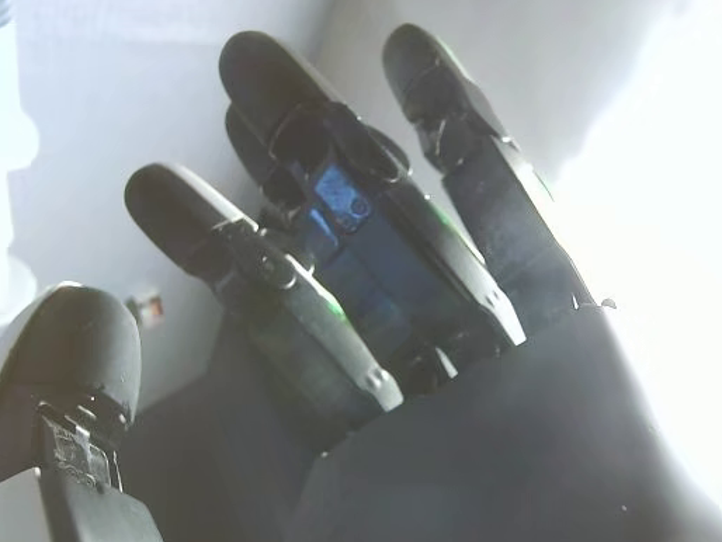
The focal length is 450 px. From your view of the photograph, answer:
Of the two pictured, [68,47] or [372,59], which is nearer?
[68,47]

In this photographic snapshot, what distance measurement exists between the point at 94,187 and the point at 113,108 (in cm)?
7.0

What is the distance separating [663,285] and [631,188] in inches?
4.86

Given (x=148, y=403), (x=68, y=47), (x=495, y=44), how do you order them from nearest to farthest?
1. (x=68, y=47)
2. (x=495, y=44)
3. (x=148, y=403)

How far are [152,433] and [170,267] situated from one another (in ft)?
1.316

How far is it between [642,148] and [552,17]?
14.3 centimetres

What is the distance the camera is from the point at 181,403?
0.805m

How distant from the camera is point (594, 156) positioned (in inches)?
16.97

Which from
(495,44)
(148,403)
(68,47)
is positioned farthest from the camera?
(148,403)

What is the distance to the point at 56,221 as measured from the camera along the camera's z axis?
386 millimetres

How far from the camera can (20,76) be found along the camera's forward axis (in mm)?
297

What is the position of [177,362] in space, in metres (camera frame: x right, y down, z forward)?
(-0.274, 0.140, 0.717)

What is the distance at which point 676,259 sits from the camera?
0.447 m

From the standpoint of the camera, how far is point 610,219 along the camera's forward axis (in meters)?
0.456

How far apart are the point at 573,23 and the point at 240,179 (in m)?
0.361

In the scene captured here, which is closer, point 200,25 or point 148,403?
point 200,25

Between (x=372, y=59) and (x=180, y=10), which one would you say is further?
(x=372, y=59)

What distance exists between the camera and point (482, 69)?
1.426 ft

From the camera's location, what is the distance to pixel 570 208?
0.465m

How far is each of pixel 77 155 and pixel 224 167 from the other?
149 mm

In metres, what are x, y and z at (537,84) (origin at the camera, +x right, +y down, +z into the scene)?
(0.164, -0.173, 0.421)

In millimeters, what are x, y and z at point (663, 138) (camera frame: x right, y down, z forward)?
(277, -123, 397)

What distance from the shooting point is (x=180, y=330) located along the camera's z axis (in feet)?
2.136
